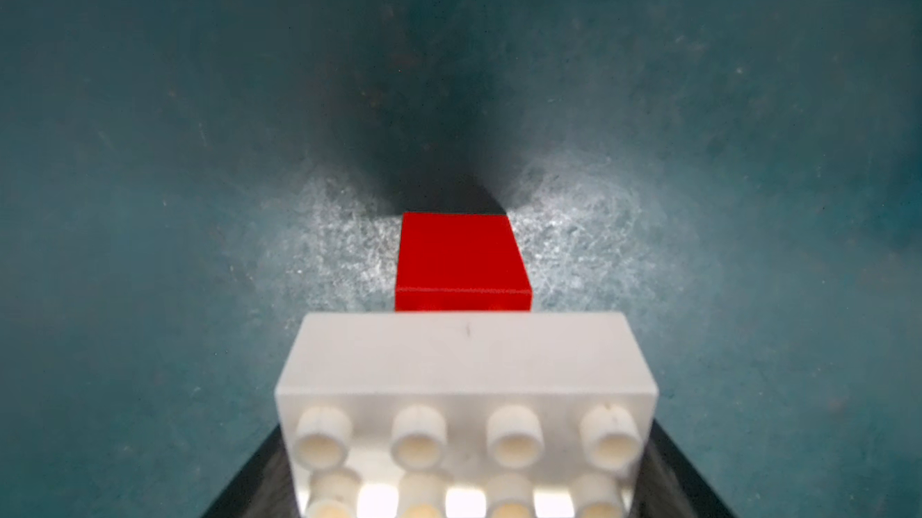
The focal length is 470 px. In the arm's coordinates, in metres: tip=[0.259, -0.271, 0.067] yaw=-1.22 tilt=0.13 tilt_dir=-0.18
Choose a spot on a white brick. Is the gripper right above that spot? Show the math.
White brick: pixel (466, 361)
Where the gripper would land: (460, 455)
Error right in the image ~ 0.001 m
Error up in the image ~ 0.026 m
Image right, in the arm's axes = (cos(yaw), sin(yaw)) = (cos(-1.22), sin(-1.22)) = (0.344, -0.939)
Image up, in the arm's axes = (-sin(yaw), cos(yaw)) = (0.939, 0.344)
Move = error right * image right + error up * image up = 0.001 * (0.344, -0.939) + 0.026 * (0.939, 0.344) = (0.025, 0.008) m
Target = tip + move = (0.259, -0.271) + (0.025, 0.008) = (0.284, -0.263) m
Distance to move = sqrt(0.025**2 + 0.008**2) = 0.026 m
Lined up (within 0.02 m)? 0.026 >= 0.02, so no
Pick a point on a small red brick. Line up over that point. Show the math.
Small red brick: pixel (459, 260)
Where the gripper would land: (460, 455)
Error right in the image ~ 0.002 m
Error up in the image ~ 0.025 m
Image right, in the arm's axes = (cos(yaw), sin(yaw)) = (cos(-1.22), sin(-1.22)) = (0.344, -0.939)
Image up, in the arm's axes = (-sin(yaw), cos(yaw)) = (0.939, 0.344)
Move = error right * image right + error up * image up = 0.002 * (0.344, -0.939) + 0.025 * (0.939, 0.344) = (0.024, 0.007) m
Target = tip + move = (0.259, -0.271) + (0.024, 0.007) = (0.283, -0.264) m
Distance to move = sqrt(0.024**2 + 0.007**2) = 0.025 m
Lined up to begin with (within 0.02 m)? 0.025 >= 0.02, so no
